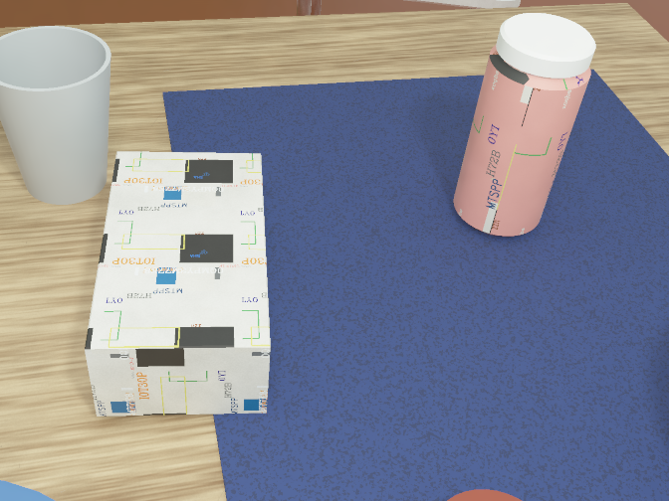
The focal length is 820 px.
I need to know: is the jar at <523, 122> nearer the camera than the box at <181, 288> is?
A. Yes
B. No
B

I need to know: is the point at <220, 54> nearer the camera than the cup at <53, 118> is?
A. Yes
B. No
B

I need to know: is the point at <646, 211> nearer the camera than the point at <138, 222> is?
A. No
B. Yes
A

I need to know: is the point at <122, 357> nearer the camera than the point at <437, 328> is?
A. No
B. Yes
B

I need to know: is the point at <113, 118> nearer the camera than the point at <495, 420> is?
A. Yes
B. No
B

How distant is the jar at <523, 122> from the cup at <53, 118>?
A. 29.3 cm
B. 62.2 cm
C. 13.8 cm
A

Not the pixel distance, the real one: how far is the box at <181, 288> from the point at <138, 222>?
A. 16.1 cm
B. 26.4 cm
C. 6.0 cm
D. 9.8 cm
C

